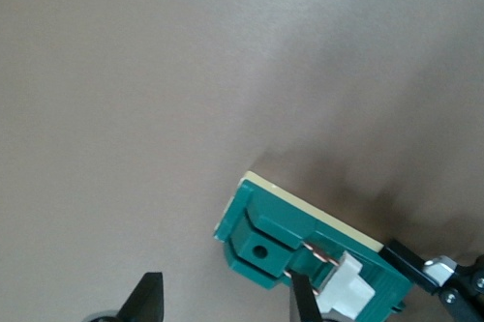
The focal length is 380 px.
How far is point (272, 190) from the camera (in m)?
0.238
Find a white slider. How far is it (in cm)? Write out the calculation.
Pixel: (347, 287)
Endpoints: (329, 279), (366, 303)
Size in pixels = sqrt((366 - 329)^2 + (303 - 279)^2) = 44 px
True size: about 2.5 cm
Distance from the camera = focal length * true size / size in pixels = 380 * 2.5 / 44 = 21.6 cm
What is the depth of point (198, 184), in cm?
25.6
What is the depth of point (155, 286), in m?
0.146
